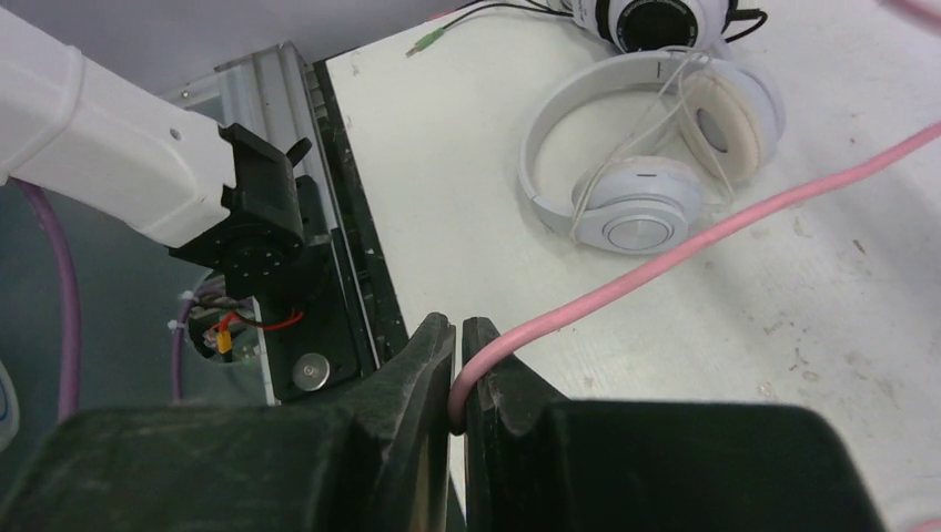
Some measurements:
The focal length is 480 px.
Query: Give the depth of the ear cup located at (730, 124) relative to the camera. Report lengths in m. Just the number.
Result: 0.343
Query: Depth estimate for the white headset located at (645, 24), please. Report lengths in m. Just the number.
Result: 0.400
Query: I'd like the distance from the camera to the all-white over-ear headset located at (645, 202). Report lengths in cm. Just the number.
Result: 32.1
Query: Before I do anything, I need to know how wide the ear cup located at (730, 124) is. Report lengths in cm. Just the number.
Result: 6.8
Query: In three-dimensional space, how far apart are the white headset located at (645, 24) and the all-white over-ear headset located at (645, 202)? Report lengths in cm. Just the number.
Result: 18.0
